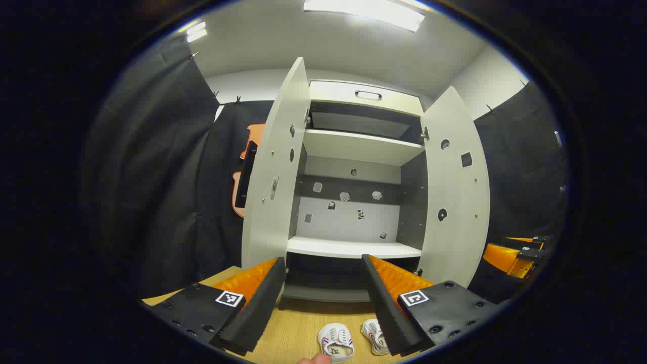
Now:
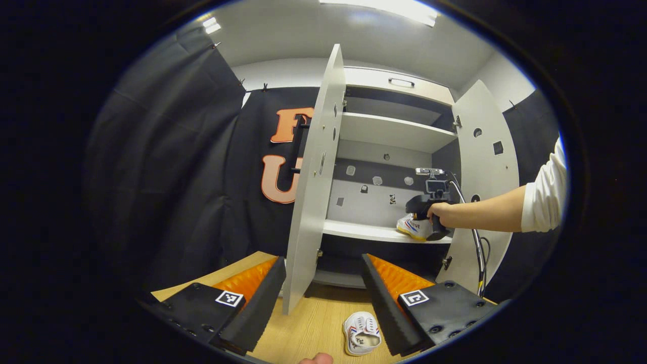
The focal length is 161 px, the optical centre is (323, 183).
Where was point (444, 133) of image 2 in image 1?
[410, 146]
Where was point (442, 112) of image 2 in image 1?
[411, 124]
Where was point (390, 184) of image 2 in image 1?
[358, 200]
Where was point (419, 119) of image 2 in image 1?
[386, 132]
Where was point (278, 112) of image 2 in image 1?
[248, 127]
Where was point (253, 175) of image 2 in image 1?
[224, 191]
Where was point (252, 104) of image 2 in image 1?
[225, 118]
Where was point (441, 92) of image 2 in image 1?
[410, 103]
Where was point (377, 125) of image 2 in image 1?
[341, 141]
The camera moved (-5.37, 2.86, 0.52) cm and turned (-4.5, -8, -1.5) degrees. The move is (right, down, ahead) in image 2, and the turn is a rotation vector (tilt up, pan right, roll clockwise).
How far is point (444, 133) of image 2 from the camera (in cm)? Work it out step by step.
Match in image 1: (410, 146)
Lens distortion: too large to triangulate
Depth ≈ 46.0 cm
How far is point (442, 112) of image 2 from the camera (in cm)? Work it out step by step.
Match in image 1: (411, 124)
Lens distortion: too large to triangulate
Depth ≈ 50.8 cm
